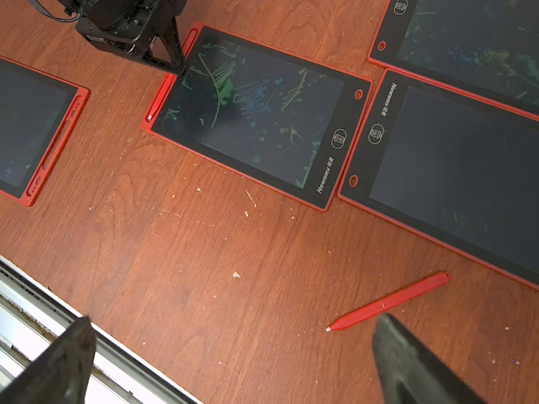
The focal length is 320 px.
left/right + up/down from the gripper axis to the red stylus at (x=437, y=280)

17.3 centimeters right / 12.7 centimeters down

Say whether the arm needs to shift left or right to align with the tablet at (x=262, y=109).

right

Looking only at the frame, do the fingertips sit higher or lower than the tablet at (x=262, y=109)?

lower

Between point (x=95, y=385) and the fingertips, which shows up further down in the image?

point (x=95, y=385)

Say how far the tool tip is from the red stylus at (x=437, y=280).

about 25.8 centimeters

